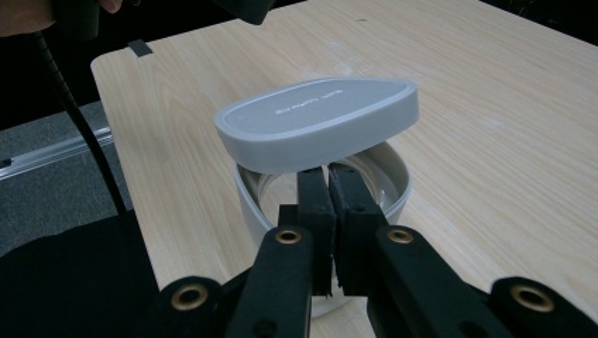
camera range to the surface at (515, 111) (centimetres) = 32.6
the surface at (200, 126) depth (centimetres) = 31.7
farther item, the surface at (165, 149) vs the surface at (69, 28) = surface at (165, 149)
camera range gap the surface at (126, 251) over the surface at (523, 230) (centimetres) = 6.1
